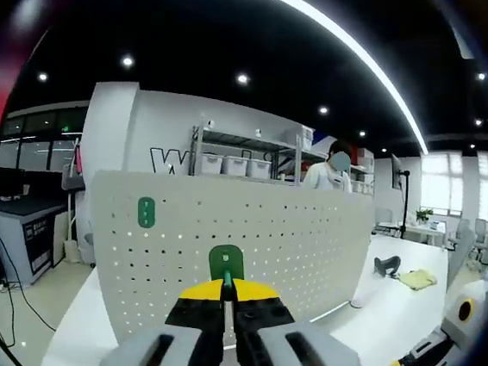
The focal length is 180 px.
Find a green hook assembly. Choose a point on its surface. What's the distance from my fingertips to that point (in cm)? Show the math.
Where the fingertips would meet: pixel (221, 264), depth ≈ 12.4 cm
Green hook assembly: pixel (226, 263), depth ≈ 12.0 cm
Ahead = object depth − fingertip depth = 12.0 − 12.4 = -0.4 cm
Right of the fingertips ≈ 0.4 cm
Down from the fingertips ≈ -0.3 cm
Straight-line distance = √(ahead² + right² + down²) = √((-0.4)² + 0.4² + (-0.3)²) = 0.6 cm
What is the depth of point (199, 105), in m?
2.665
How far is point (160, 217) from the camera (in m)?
0.251
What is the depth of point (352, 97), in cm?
234.3
